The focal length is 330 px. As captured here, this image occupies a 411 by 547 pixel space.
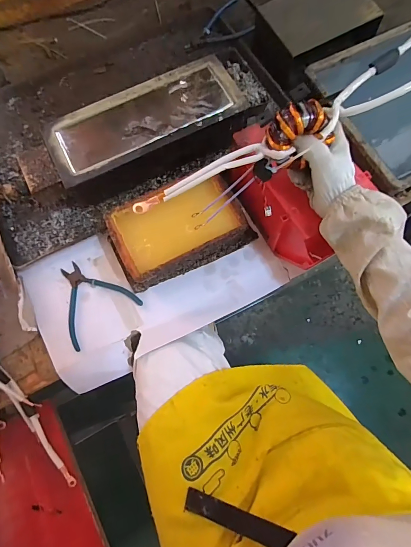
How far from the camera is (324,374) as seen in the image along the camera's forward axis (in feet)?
4.25

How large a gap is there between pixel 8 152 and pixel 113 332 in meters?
0.43

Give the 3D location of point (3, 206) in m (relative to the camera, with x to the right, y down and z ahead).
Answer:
(-0.373, -0.124, 0.602)

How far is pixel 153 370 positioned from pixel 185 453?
11.9 cm

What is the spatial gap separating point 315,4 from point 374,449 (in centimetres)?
80.0

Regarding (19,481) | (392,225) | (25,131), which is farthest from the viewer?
(25,131)

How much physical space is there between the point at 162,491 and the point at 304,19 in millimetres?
850

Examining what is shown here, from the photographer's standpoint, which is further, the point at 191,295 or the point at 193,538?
the point at 191,295

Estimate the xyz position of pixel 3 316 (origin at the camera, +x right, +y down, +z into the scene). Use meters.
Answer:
(-0.359, 0.076, 0.580)

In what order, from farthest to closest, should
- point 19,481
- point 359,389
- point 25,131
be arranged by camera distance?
point 359,389
point 25,131
point 19,481

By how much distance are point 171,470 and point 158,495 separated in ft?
0.15

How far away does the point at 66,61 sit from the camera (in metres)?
0.72

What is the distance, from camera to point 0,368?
523mm

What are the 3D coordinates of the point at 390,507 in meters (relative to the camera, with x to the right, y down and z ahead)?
(0.227, 0.288, 0.402)

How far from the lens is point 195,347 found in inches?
20.37

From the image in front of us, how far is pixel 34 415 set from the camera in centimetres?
52.4

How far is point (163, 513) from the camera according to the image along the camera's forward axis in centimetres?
43.7

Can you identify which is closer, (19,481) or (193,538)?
(193,538)

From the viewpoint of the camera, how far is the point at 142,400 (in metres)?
0.48

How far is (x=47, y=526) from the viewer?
50.7 centimetres

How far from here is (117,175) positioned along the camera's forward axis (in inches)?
23.31

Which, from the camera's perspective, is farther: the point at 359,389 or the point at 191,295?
the point at 359,389

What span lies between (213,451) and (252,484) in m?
0.06
